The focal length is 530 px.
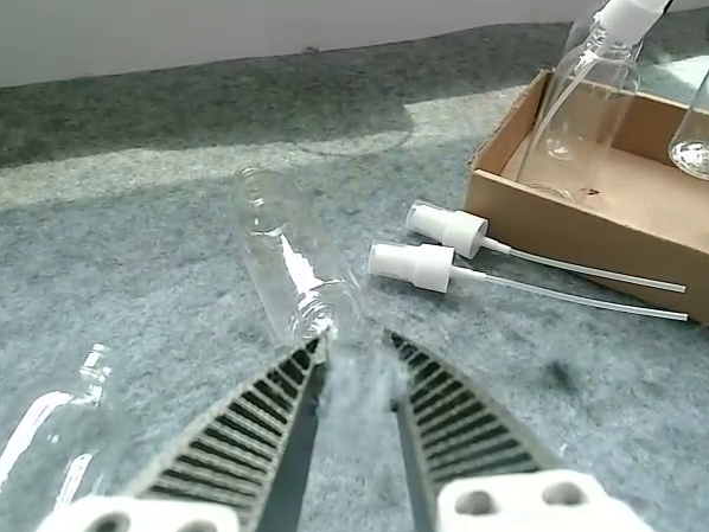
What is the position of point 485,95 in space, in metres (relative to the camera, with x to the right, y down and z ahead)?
(0.104, -0.135, 0.423)

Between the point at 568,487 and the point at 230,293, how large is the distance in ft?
0.68

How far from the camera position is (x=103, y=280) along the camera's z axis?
0.26m

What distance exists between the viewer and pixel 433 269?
0.26m

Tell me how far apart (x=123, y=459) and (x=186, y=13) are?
32.8cm

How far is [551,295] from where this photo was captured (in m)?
0.27

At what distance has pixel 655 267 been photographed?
25.7 centimetres

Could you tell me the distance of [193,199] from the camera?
31.0cm

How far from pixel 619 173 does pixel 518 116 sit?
0.08 metres

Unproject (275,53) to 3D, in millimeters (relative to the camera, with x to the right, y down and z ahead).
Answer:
(-65, -176, 445)

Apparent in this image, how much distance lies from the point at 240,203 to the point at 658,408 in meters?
0.23

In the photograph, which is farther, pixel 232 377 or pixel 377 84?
pixel 377 84

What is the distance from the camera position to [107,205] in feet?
0.99

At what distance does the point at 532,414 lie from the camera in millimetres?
227

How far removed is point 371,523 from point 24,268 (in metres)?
0.20

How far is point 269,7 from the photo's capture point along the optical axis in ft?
1.38

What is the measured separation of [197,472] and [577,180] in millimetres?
290

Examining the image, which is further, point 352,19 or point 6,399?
point 352,19

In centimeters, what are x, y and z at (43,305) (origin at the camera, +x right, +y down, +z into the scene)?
(-14.4, 1.8, 24.9)

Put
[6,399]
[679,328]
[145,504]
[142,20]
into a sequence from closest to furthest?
[145,504] < [6,399] < [679,328] < [142,20]

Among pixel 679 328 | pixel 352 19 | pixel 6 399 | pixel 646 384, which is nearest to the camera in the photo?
pixel 6 399

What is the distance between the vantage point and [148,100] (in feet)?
1.26

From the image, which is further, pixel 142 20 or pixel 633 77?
pixel 142 20
